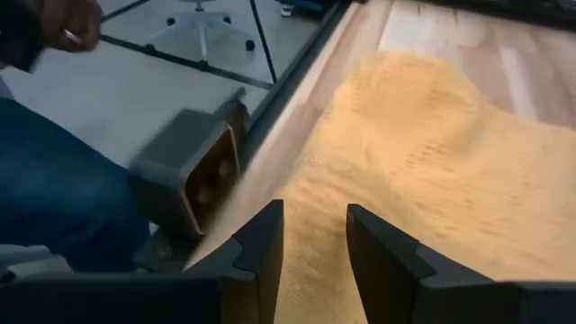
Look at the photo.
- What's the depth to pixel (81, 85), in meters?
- It's about 1.508 m away.
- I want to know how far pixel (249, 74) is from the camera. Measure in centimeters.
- Looks like 168.4 cm.
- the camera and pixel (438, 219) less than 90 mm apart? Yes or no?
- no
